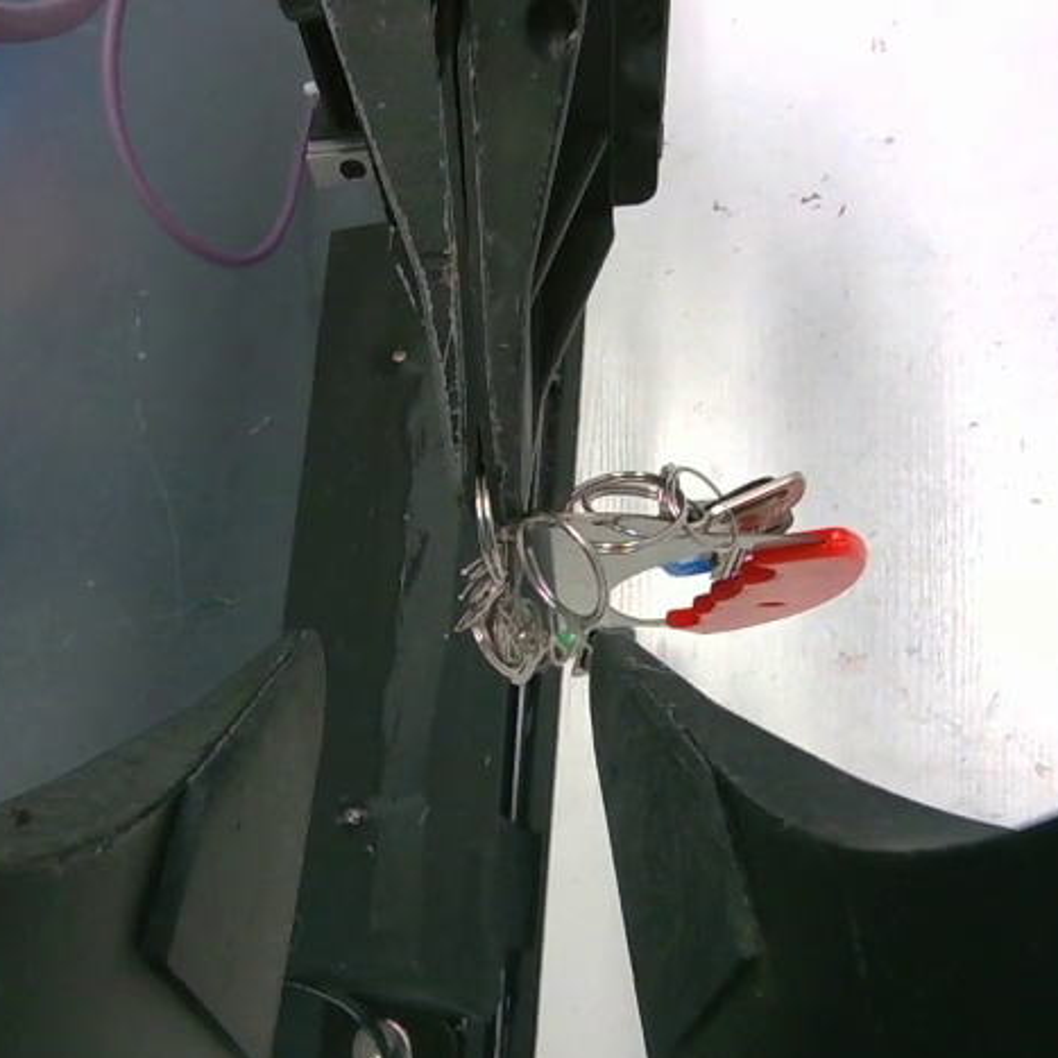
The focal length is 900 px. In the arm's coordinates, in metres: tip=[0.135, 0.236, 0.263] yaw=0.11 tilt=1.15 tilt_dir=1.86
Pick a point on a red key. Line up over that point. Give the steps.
Red key: pixel (785, 578)
Where the gripper would land: (695, 723)
Error right in the picture ≈ 0.051 m
Error up in the picture ≈ 0.018 m
Picture right, in the arm's axes = (cos(yaw), sin(yaw)) = (cos(0.11), sin(0.11)) = (0.994, 0.110)
Picture up, in the arm's axes = (-sin(yaw), cos(yaw)) = (-0.110, 0.994)
Move = error right × picture right + error up × picture up = 0.051 × (0.994, 0.110) + 0.018 × (-0.110, 0.994) = (0.049, 0.024) m
Target = tip + move = (0.135, 0.236) + (0.049, 0.024) = (0.184, 0.260) m
Length of the move = √(0.049² + 0.024²) = 0.055 m
Lined up before the move (within 0.02 m)? 0.055 ≥ 0.02, so no
